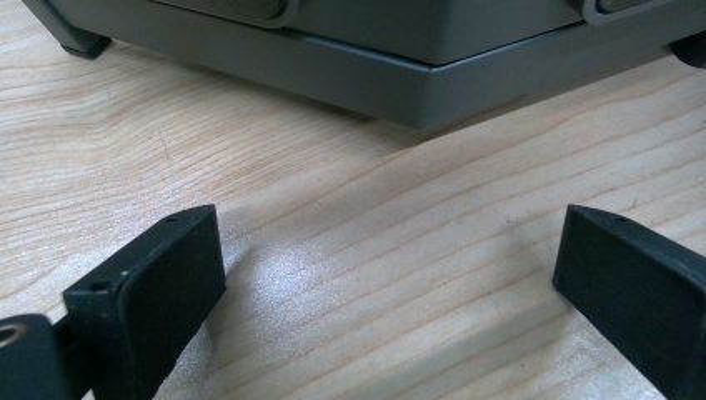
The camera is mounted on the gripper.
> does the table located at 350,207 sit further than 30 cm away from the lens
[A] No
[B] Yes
A
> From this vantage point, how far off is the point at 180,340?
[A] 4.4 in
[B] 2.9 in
B
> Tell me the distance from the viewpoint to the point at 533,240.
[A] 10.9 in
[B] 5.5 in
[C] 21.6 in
B
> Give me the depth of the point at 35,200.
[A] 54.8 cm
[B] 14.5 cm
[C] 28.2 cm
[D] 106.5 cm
B
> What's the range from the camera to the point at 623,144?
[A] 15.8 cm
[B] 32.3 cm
A
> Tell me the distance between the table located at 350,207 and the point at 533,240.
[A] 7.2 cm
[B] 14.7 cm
A
